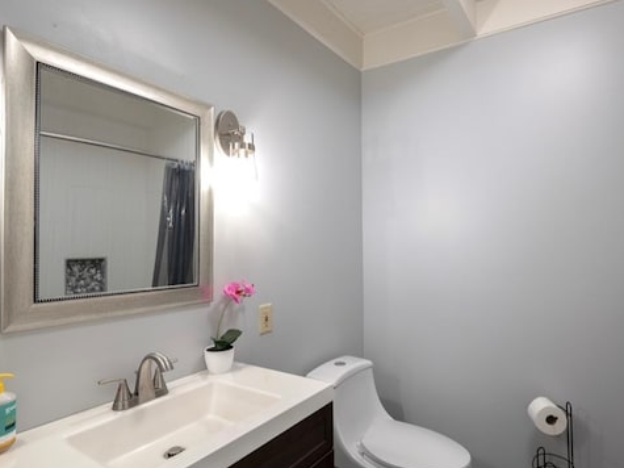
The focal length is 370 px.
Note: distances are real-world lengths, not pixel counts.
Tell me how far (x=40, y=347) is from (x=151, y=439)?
13.6 inches

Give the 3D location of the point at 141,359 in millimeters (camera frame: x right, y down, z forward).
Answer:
(-474, 353, 1063)

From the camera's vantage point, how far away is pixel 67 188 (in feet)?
3.17

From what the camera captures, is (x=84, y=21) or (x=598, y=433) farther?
(x=598, y=433)

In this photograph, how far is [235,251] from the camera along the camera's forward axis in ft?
4.40

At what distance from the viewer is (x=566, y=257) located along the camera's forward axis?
1.44 m

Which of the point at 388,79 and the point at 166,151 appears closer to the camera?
the point at 166,151

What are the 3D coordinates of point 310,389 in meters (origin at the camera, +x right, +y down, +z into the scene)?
(0.00, 0.44, 1.02)

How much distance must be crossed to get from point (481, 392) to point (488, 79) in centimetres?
145

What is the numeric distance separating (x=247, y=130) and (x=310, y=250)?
571mm

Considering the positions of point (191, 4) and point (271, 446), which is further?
point (191, 4)

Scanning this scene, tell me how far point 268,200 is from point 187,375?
68 cm

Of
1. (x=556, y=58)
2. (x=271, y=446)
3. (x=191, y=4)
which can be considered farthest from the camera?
(x=556, y=58)

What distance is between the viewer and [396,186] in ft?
6.24

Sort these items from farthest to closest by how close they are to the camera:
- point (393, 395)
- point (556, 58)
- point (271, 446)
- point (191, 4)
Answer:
1. point (393, 395)
2. point (556, 58)
3. point (191, 4)
4. point (271, 446)

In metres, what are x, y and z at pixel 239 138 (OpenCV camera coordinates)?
(-0.25, -0.33, 1.31)

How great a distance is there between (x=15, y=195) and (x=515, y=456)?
6.49ft

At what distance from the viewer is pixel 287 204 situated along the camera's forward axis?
5.08ft

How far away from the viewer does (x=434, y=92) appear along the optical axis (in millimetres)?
1800

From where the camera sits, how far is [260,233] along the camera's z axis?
1.43 meters

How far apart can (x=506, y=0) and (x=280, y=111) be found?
1.15m

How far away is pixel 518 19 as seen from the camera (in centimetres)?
158

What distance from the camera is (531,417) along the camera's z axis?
1375 millimetres
